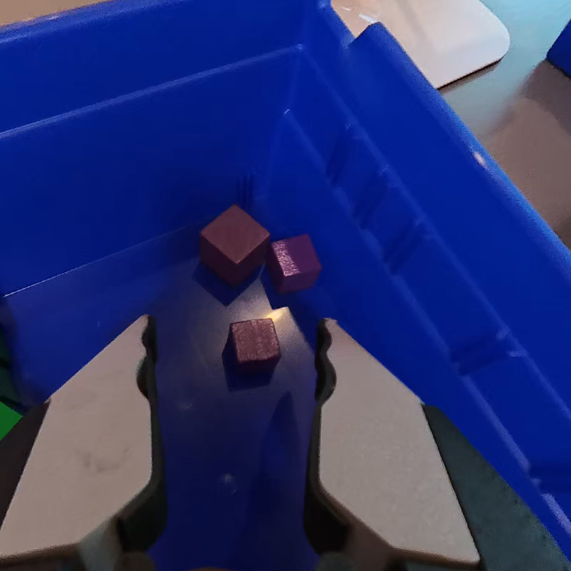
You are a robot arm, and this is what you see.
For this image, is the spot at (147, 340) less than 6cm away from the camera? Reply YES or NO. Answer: NO.
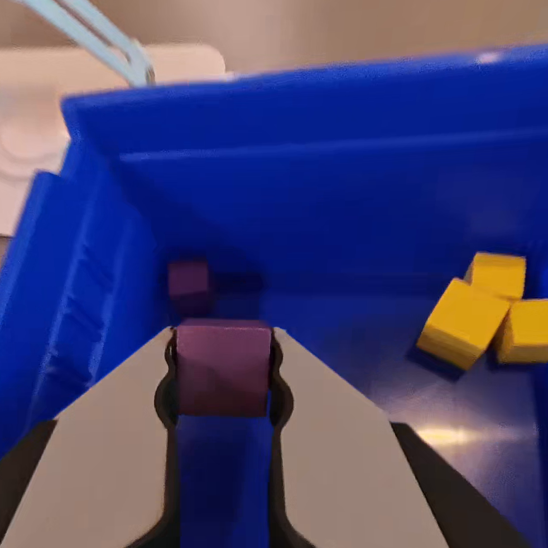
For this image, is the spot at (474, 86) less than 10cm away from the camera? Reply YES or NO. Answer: NO.
